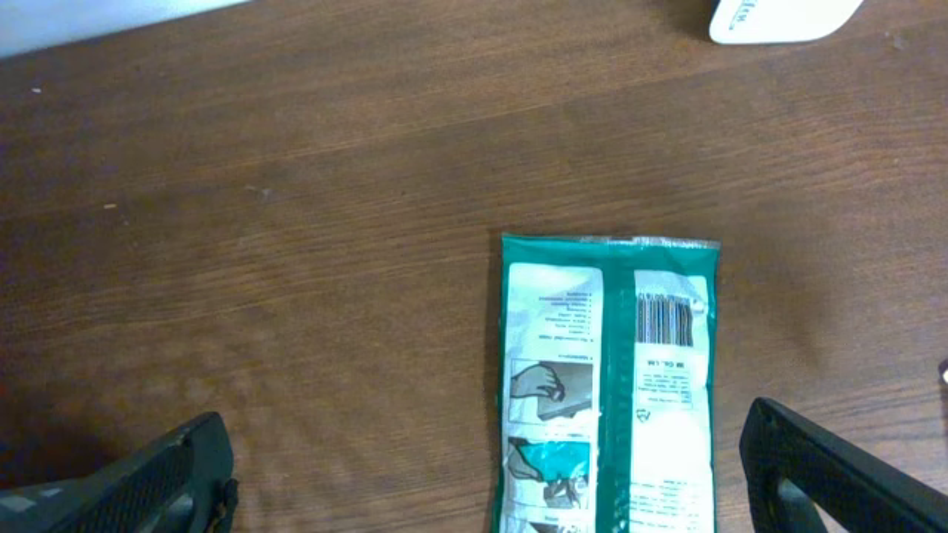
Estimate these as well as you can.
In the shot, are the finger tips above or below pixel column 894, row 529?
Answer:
above
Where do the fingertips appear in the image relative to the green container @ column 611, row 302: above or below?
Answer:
below
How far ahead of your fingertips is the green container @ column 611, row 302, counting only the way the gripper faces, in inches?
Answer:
7.7
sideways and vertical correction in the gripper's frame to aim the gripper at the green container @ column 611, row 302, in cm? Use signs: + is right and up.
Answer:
(8.7, -8.3)
